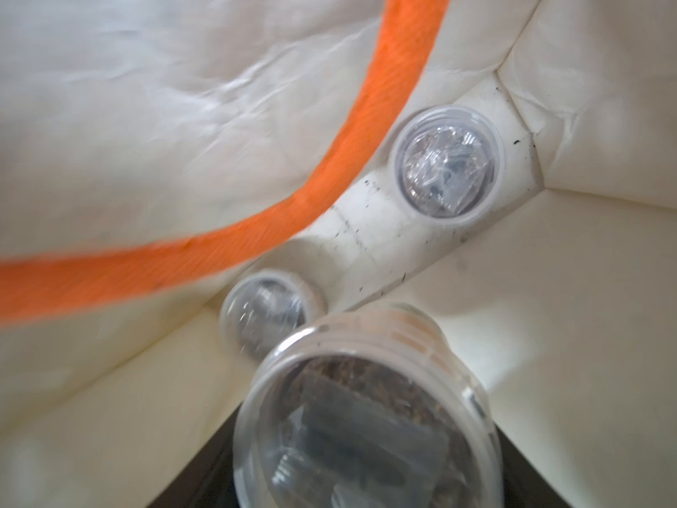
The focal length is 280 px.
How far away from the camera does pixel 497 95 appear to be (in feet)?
0.691

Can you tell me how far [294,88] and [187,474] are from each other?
0.122 m

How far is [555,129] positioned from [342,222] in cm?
16.3

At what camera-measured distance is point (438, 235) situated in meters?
0.227

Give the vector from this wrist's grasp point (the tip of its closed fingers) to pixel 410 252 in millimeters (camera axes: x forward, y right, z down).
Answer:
(138, 54, -51)

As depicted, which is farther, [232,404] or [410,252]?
[410,252]

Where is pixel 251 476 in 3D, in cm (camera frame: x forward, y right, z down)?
(7.9, -2.3, 5.7)

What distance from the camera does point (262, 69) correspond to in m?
0.107

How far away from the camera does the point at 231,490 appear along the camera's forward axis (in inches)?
3.08

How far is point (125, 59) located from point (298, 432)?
12.1 centimetres

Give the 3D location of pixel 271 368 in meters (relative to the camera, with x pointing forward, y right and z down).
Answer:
(0.082, -0.018, 0.030)

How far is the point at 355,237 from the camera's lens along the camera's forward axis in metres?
0.248

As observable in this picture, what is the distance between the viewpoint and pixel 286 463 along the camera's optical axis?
3.24 inches

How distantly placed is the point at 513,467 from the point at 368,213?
0.199 meters

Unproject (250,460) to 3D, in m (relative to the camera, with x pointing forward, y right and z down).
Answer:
(0.080, -0.024, 0.053)

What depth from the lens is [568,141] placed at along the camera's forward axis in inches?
6.52

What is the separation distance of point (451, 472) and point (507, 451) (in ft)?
0.049

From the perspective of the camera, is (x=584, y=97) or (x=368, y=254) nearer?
(x=584, y=97)

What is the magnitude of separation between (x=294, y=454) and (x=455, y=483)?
4.4cm

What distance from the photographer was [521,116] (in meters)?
0.204

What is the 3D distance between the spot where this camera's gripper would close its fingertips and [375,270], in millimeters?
152

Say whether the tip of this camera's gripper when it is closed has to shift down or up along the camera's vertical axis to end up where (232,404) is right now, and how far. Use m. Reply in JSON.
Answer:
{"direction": "down", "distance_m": 0.035}

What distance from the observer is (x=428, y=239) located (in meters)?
0.230
